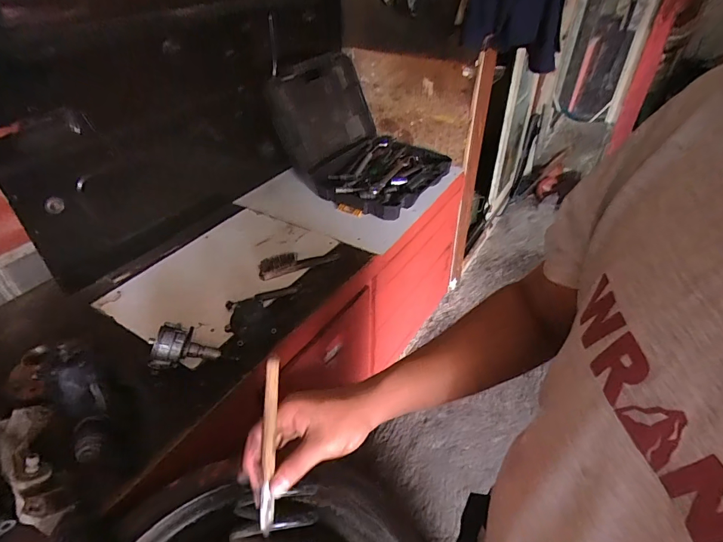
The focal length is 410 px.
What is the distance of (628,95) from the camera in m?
2.006

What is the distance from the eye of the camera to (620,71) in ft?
6.516

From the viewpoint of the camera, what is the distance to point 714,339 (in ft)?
0.596

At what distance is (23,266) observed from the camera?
0.941 m

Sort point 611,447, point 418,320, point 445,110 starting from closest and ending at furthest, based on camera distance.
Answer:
point 611,447 < point 445,110 < point 418,320

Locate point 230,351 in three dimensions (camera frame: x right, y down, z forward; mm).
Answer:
(-277, 170, 853)

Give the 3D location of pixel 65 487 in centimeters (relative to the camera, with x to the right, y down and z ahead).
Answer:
(-43.4, 31.8, 59.4)

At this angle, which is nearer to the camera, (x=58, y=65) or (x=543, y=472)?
(x=543, y=472)

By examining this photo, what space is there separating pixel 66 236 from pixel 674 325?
3.702ft

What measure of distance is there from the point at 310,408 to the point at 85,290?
887 millimetres

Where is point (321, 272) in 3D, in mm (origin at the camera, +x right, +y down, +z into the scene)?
(-104, 4, 1053)

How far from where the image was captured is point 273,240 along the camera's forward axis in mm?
1161

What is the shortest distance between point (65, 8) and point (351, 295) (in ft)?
2.583

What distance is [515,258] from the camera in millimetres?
2121

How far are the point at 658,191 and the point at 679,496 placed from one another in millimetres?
163

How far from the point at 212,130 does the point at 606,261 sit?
122.1cm

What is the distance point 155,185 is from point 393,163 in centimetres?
77.4

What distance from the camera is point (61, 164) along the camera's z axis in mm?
849

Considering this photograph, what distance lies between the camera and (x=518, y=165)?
2.322 meters

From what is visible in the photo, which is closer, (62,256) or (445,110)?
(62,256)

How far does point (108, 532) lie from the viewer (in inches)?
22.54

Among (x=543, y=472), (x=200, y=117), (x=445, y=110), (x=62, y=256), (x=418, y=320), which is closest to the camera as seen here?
(x=543, y=472)
